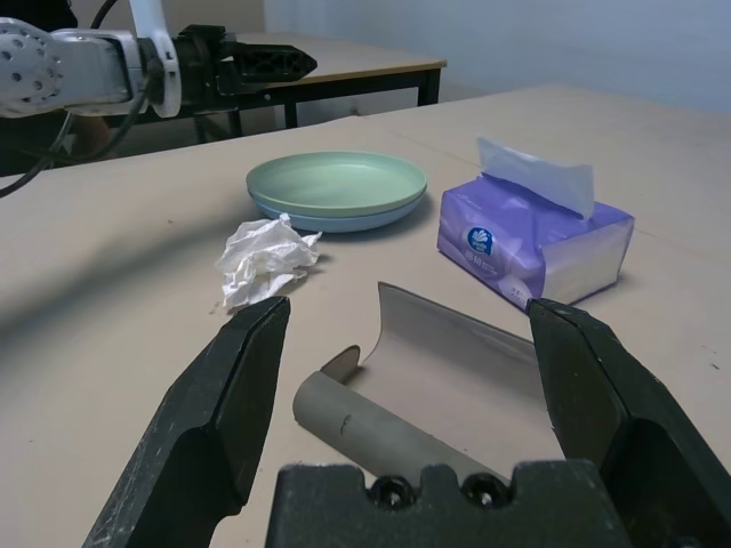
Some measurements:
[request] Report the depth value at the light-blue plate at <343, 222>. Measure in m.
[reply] 0.410 metres
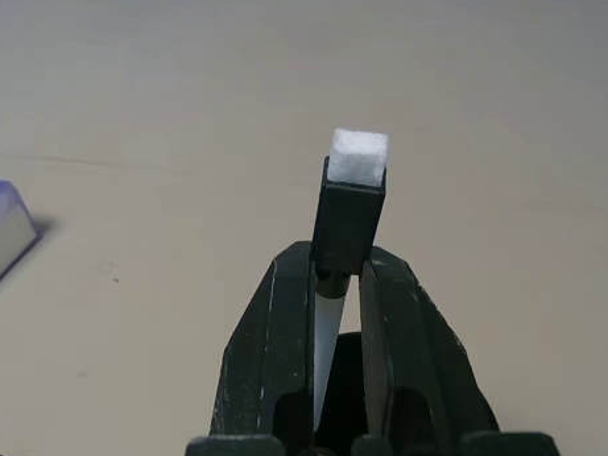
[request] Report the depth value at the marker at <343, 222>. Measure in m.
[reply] 0.107 metres
